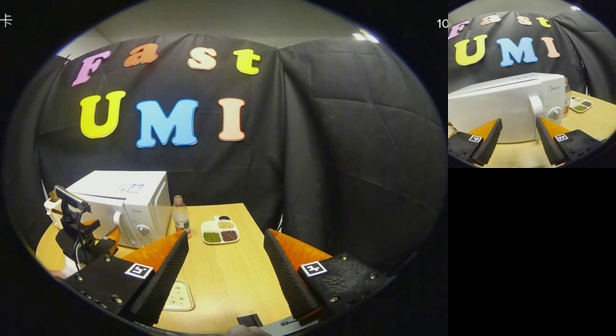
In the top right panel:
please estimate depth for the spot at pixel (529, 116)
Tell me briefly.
About 178 millimetres from the camera.

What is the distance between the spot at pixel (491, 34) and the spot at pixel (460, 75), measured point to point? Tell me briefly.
Close to 536 millimetres.

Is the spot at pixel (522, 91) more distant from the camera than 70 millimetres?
Yes

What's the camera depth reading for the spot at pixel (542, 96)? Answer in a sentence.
The spot at pixel (542, 96) sits about 178 millimetres away.

